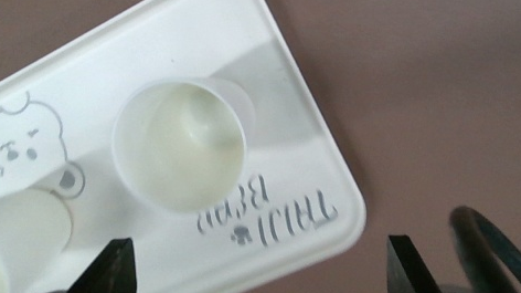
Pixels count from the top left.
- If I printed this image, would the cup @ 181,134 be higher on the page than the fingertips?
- Yes.
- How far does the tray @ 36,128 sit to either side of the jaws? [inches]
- 7.2 in left, more or less.
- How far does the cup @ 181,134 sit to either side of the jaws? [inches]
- 2.5 in left, more or less.
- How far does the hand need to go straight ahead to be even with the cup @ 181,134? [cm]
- Roughly 14.0 cm ahead of the tips.
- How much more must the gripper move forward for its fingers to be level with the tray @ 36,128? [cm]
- 17.1 cm in the pointing direction.
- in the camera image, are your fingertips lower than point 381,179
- Yes.
